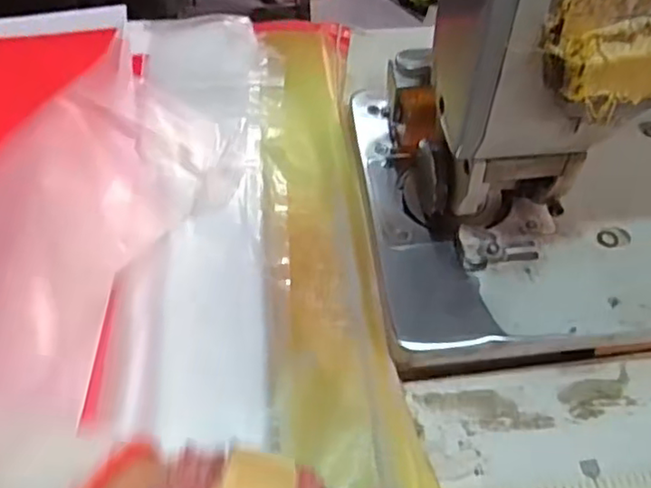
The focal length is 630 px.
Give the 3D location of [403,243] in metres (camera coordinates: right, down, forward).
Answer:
(0.052, -0.001, 0.417)

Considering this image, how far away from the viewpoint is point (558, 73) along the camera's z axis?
29.0 cm

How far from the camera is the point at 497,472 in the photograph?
37.5 cm

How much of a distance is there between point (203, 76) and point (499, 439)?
363 millimetres

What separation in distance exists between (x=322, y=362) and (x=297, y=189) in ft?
0.447

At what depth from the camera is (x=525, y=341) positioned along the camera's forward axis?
1.231 ft

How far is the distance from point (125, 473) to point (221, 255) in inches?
8.04

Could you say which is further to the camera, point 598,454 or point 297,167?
point 297,167

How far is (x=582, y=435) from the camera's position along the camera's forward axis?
38.6 cm

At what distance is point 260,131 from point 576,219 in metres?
0.245

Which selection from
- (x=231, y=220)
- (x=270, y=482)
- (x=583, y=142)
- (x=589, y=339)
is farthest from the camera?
(x=231, y=220)

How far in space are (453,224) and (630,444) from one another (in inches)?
6.90

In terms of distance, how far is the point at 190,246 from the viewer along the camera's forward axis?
42.9 cm

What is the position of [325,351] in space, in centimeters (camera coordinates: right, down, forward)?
(0.0, 6.5, 38.7)

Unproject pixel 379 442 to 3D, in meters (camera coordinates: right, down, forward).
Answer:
(0.031, 0.112, 0.358)

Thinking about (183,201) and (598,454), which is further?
(183,201)

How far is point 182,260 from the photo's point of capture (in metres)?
0.423

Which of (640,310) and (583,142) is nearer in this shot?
(583,142)

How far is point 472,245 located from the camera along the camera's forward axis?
1.339 ft

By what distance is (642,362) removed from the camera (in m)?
0.415

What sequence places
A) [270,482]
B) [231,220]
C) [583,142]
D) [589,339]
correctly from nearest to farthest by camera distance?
[270,482], [583,142], [589,339], [231,220]

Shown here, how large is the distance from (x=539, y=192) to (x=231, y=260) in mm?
206

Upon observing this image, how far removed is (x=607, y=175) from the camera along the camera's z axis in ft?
1.462
